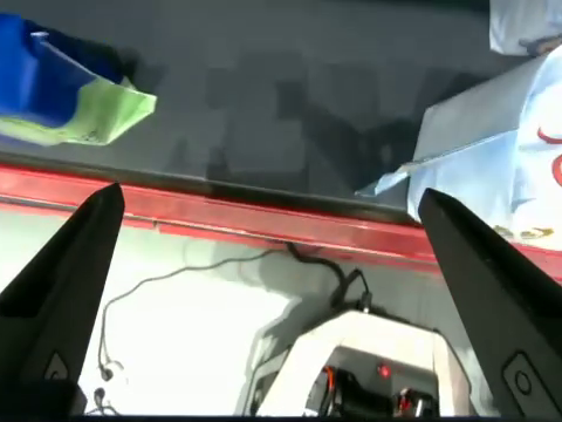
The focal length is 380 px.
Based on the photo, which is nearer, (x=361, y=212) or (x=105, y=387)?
(x=361, y=212)

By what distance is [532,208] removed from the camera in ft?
0.52

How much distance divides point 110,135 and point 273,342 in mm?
1010

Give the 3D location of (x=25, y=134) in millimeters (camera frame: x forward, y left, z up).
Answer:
(189, 132, 40)

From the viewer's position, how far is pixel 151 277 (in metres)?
1.14

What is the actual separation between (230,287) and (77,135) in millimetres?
967

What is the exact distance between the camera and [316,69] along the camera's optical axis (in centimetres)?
25.7

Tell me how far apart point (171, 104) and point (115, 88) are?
3.7 cm

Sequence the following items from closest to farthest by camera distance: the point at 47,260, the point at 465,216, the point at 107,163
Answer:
1. the point at 47,260
2. the point at 465,216
3. the point at 107,163

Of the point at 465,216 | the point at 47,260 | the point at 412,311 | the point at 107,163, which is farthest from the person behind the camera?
the point at 412,311

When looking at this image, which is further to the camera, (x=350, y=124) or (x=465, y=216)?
(x=350, y=124)

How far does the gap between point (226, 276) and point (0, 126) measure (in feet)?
3.23

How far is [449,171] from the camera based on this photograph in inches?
7.42

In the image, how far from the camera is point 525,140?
156mm

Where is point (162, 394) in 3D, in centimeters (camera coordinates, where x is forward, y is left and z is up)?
(116.8, 36.9, -57.0)

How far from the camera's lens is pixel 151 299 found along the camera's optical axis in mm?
1134

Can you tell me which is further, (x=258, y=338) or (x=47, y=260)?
(x=258, y=338)

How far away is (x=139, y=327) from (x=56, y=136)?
1073mm

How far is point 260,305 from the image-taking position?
1136mm

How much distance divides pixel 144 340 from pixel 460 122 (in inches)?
45.76

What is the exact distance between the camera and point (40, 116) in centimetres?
16.2

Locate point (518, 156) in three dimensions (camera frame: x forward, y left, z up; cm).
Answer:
(15.6, -8.9, 2.1)

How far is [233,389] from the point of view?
116.5cm
